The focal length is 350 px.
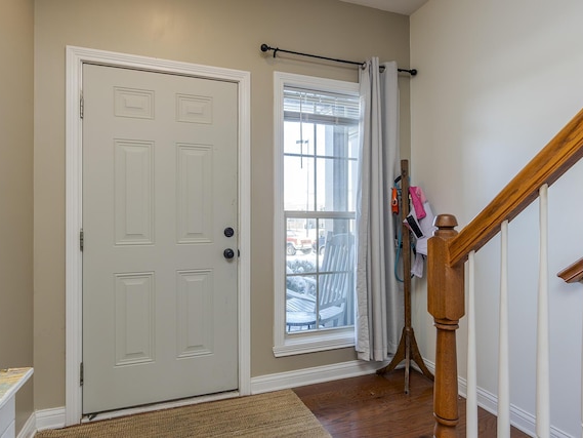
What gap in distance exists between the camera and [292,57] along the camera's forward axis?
2.38m

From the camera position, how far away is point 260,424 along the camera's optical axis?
1925 millimetres

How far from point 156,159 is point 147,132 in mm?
166

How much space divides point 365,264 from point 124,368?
167 centimetres

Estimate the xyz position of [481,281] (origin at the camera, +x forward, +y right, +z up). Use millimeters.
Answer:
(2208, 1181, -390)

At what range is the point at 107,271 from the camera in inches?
78.5

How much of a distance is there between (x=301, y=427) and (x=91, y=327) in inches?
51.6

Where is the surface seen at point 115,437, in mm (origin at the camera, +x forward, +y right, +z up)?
(1774, -918, -1135)

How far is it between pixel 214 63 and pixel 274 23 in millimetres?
520

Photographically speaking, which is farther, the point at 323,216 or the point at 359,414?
the point at 323,216

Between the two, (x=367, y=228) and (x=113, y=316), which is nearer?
(x=113, y=316)

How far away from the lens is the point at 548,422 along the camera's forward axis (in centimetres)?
78

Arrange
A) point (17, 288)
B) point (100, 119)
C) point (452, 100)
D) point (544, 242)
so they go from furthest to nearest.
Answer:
point (452, 100)
point (100, 119)
point (17, 288)
point (544, 242)

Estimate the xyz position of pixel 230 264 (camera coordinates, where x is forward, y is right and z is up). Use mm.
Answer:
(2249, -402, -294)

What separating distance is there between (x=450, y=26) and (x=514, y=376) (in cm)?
225

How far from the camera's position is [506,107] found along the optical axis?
6.70 ft

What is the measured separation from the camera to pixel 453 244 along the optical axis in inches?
37.0

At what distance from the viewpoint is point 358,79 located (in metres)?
2.57

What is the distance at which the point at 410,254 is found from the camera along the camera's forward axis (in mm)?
2559

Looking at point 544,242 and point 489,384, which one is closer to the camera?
point 544,242

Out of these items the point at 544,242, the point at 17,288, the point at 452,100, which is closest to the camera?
the point at 544,242

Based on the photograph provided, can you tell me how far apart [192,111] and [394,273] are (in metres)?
1.80

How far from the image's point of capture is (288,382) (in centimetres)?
236
